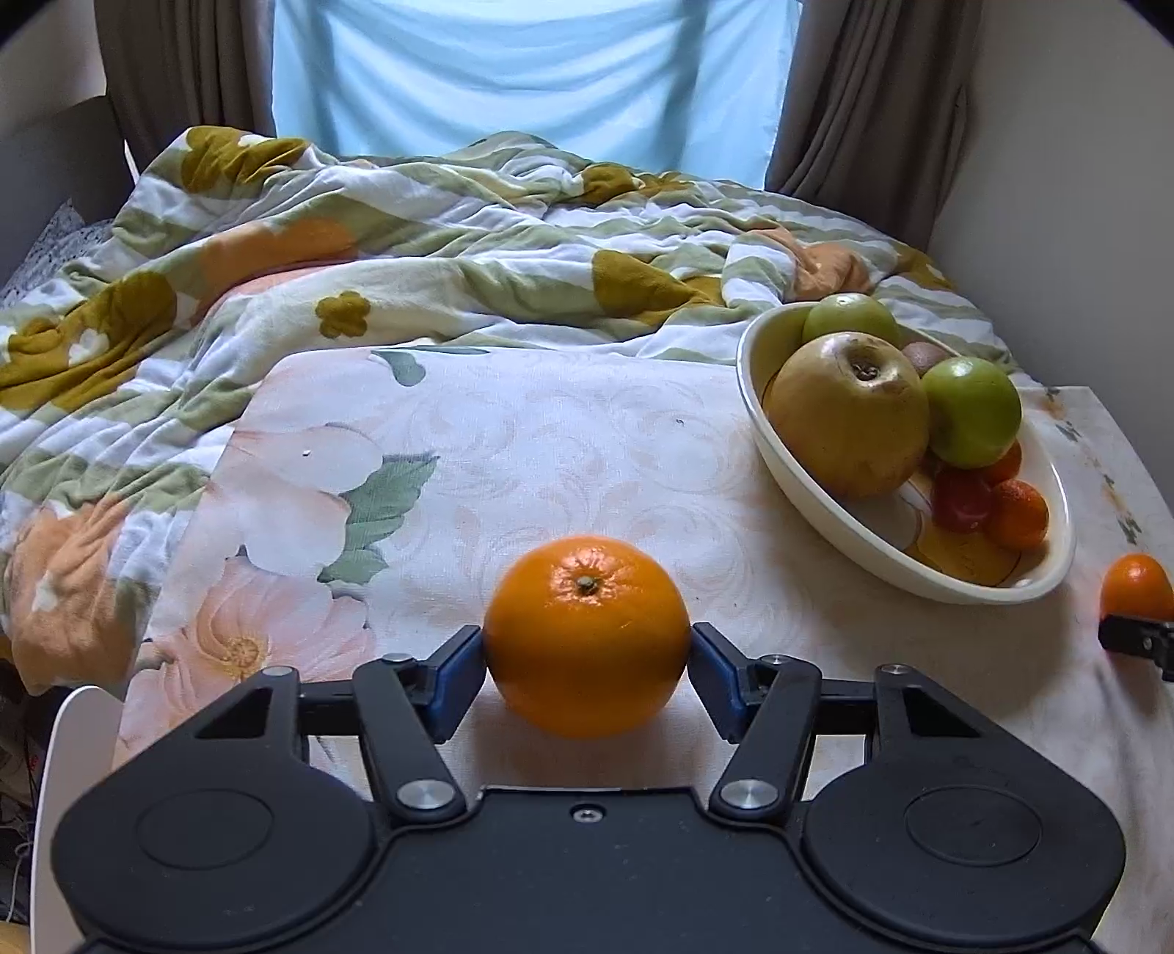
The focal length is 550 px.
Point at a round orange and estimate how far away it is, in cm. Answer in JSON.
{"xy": [588, 635], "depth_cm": 12.4}
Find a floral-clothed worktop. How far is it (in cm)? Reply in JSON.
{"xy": [558, 456], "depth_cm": 22.9}
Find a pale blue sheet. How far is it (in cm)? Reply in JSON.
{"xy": [514, 74], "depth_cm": 100.9}
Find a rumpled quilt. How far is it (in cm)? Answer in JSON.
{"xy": [412, 243], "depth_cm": 67.9}
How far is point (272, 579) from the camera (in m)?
0.177
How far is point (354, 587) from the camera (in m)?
0.180
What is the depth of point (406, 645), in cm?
17.0
